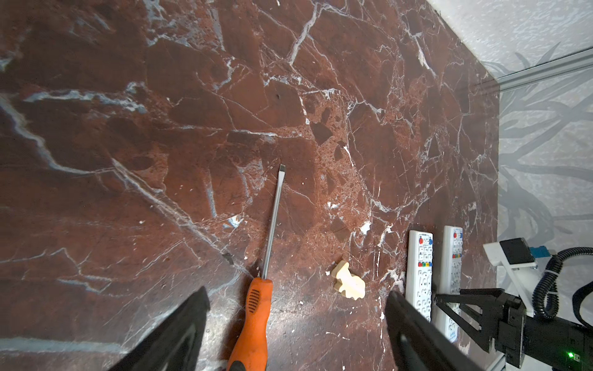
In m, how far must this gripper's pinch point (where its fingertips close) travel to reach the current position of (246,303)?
0.101

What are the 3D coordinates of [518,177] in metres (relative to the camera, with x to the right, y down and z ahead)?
(0.646, -0.020, 0.602)

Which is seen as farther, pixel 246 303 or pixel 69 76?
pixel 246 303

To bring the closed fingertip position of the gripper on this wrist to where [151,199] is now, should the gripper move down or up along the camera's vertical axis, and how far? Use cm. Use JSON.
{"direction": "up", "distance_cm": 4.1}

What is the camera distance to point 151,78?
0.148m

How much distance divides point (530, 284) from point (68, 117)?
1.662 feet

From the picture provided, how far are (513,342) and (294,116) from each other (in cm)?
37.4

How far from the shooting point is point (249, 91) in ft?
0.617

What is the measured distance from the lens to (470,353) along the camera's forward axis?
464mm

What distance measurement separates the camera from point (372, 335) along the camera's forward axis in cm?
27.7

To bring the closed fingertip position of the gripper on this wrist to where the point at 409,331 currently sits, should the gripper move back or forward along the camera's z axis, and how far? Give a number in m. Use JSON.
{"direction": "back", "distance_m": 0.020}

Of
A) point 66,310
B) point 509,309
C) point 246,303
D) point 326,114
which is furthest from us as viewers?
point 509,309

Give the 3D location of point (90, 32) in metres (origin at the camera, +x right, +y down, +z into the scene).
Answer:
(-0.130, -0.090, 0.131)

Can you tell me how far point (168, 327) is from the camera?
0.238 feet

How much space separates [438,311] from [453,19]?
0.551m

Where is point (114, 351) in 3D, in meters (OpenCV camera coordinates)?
(-0.119, 0.102, 0.136)

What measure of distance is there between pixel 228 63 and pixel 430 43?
0.384 m

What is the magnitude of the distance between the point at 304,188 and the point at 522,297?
33.7cm

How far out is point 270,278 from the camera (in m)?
0.199

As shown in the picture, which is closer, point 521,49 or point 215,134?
point 215,134

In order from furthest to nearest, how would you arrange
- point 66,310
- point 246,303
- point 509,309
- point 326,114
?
point 509,309 > point 326,114 > point 246,303 > point 66,310

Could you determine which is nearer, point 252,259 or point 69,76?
point 69,76

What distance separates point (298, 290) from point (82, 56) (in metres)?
0.238

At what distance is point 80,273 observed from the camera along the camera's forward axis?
0.421 ft

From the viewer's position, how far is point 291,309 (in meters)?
0.210

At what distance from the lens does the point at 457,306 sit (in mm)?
346

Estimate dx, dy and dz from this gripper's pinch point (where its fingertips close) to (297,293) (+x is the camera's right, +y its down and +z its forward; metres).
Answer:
(0.003, 0.054, 0.120)
